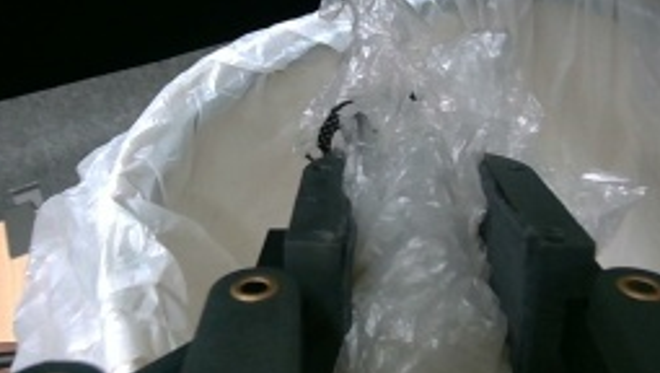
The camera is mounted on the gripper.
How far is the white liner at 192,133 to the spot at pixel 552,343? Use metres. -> roughly 0.119 metres
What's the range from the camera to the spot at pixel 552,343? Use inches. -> I'd estimate 3.0 inches.
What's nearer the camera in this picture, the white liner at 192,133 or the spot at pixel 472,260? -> The spot at pixel 472,260 is in front.
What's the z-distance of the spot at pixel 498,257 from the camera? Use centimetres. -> Somewhere near 8.2 centimetres.
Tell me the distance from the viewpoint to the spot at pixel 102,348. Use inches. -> I'd estimate 4.8 inches.
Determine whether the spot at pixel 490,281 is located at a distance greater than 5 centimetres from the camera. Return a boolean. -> True
